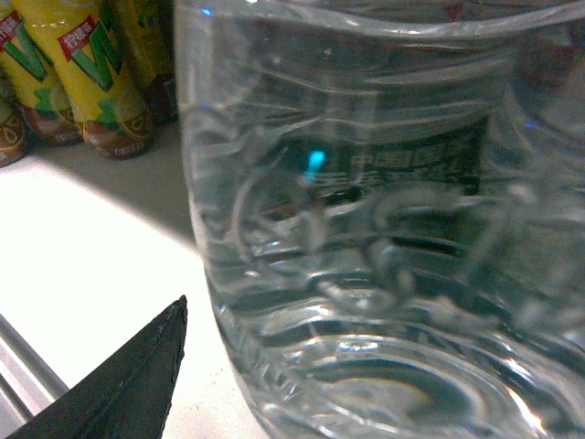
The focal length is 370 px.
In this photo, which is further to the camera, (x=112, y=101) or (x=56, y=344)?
(x=112, y=101)

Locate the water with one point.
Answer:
(384, 230)

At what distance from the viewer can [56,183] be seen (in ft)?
1.08

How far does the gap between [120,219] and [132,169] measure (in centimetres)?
7.1

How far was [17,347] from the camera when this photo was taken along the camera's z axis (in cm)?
20.6

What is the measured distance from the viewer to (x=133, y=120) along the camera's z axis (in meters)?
0.33

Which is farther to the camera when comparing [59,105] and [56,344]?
[59,105]

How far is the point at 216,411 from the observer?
0.17 m

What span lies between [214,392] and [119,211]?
0.599ft

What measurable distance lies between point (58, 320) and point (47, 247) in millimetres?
77

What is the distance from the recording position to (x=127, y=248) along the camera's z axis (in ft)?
0.86

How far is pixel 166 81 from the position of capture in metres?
0.36

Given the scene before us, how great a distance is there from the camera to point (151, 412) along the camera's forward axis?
0.266 ft

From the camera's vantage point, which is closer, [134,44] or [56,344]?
[56,344]

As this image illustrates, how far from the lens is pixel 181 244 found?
0.852 ft

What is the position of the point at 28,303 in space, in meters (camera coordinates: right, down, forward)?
(-0.172, 0.049, 0.229)

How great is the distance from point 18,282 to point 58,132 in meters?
0.18

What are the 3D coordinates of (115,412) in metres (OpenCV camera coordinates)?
(-0.035, 0.035, 0.067)
